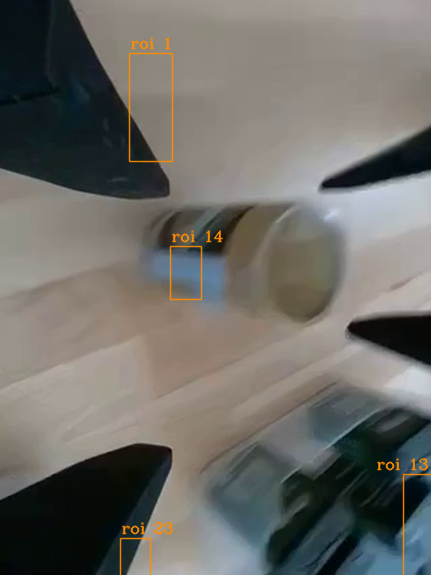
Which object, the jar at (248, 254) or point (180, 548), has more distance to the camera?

Point (180, 548).

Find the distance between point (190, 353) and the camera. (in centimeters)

Roughly 31 cm.

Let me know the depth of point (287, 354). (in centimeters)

Roughly 36 cm.

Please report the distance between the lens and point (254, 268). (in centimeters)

Roughly 19 cm.

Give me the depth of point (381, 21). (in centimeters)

Roughly 38 cm.

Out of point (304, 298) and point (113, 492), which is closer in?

Point (113, 492).

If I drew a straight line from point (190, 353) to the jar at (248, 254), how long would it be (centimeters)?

Roughly 13 cm.

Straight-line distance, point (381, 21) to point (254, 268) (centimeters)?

Roughly 32 cm.

